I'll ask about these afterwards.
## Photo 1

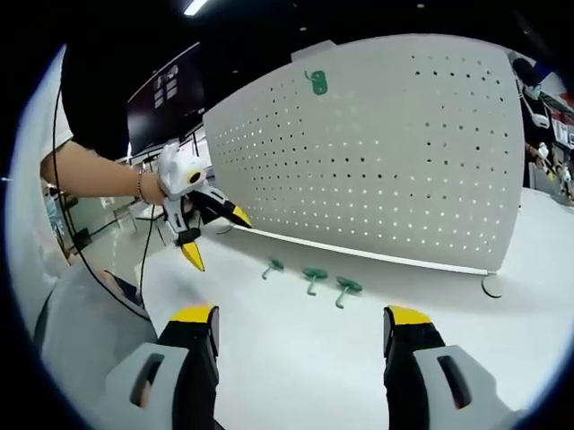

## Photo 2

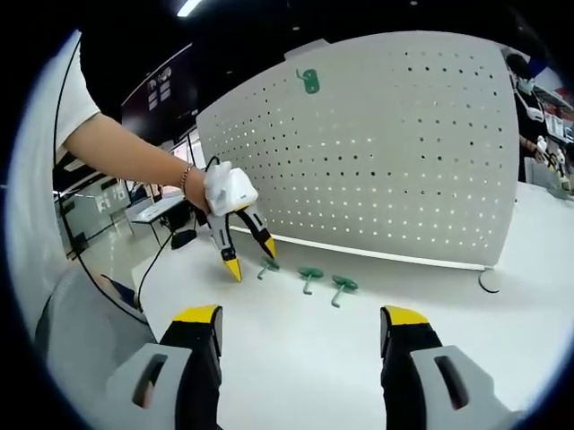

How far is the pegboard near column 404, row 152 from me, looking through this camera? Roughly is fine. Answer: It's about 226 mm away.
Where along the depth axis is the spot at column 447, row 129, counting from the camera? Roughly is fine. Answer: Around 172 mm.
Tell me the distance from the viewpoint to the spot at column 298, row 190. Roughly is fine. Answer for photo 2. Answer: 363 mm, roughly.
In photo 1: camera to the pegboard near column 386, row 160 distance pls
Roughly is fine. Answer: Approximately 249 mm.
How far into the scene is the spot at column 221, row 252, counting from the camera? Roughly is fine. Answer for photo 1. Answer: About 449 mm.
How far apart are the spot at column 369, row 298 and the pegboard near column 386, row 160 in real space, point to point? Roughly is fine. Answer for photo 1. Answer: The distance is about 204 mm.
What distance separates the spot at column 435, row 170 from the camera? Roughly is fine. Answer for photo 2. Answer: Maybe 209 mm.
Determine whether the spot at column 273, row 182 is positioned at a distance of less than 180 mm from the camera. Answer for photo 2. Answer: No
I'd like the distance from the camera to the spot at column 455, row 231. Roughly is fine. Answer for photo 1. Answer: Approximately 219 mm.
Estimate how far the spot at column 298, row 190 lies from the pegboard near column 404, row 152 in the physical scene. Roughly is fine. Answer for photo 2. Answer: Straight line: 206 mm.
